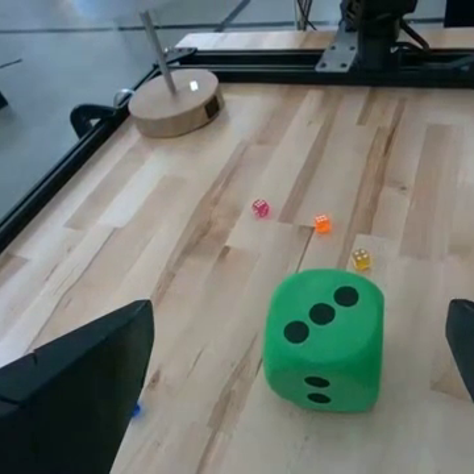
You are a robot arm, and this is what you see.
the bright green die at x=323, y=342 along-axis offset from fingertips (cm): 13.7
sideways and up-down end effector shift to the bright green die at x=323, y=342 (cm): right 2.7, down 9.9
